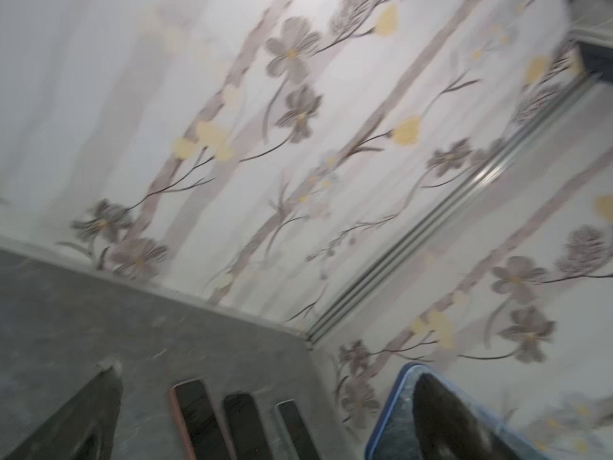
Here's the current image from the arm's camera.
(1) left or right of the gripper, the blue-edged phone?
Solution: right
